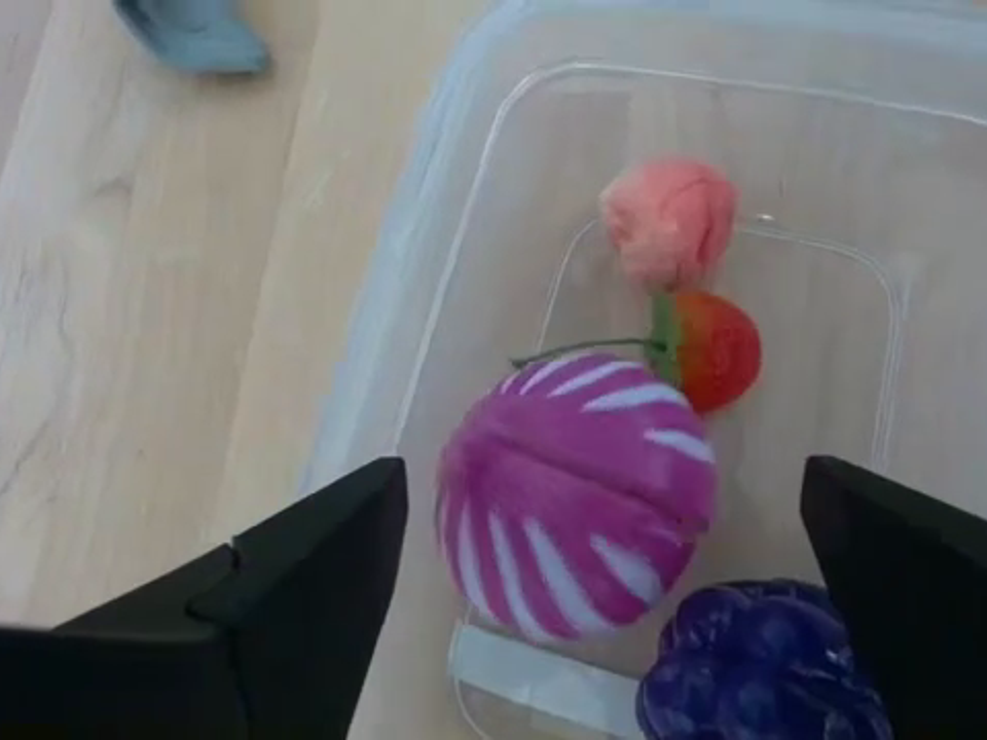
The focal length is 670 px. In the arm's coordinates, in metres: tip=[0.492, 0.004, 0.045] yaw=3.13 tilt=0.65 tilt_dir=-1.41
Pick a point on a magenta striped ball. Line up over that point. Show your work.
Magenta striped ball: at (576, 494)
Spot straight below the gripper: (611, 491)
Error right in the image ~ -0.006 m
Error up in the image ~ -0.001 m
Image right, in the arm's axes = (cos(yaw), sin(yaw)) = (cos(3.13), sin(3.13)) = (-1.000, 0.012)
Image up, in the arm's axes = (-sin(yaw), cos(yaw)) = (-0.012, -1.000)
Move = error right * image right + error up * image up = -0.006 * (-1.000, 0.012) + (-0.001) * (-0.012, -1.000) = (0.006, 0.001) m
New position = tip + move = (0.492, 0.004) + (0.006, 0.001) = (0.498, 0.005) m
Distance to move = sqrt(0.006**2 + 0.001**2) = 0.006 m
Lined up to begin with (within 0.02 m)? 0.006 < 0.02, so yes
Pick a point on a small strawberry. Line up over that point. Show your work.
Small strawberry: at (714, 352)
Spot straight below the gripper: (611, 491)
Error right in the image ~ 0.021 m
Error up in the image ~ 0.030 m
Image right, in the arm's axes = (cos(yaw), sin(yaw)) = (cos(3.13), sin(3.13)) = (-1.000, 0.012)
Image up, in the arm's axes = (-sin(yaw), cos(yaw)) = (-0.012, -1.000)
Move = error right * image right + error up * image up = 0.021 * (-1.000, 0.012) + 0.030 * (-0.012, -1.000) = (-0.021, -0.030) m
New position = tip + move = (0.492, 0.004) + (-0.021, -0.030) = (0.471, -0.026) m
Distance to move = sqrt((-0.021)**2 + (-0.030)**2) = 0.037 m
Lined up to begin with (within 0.02 m)? 0.037 >= 0.02, so no
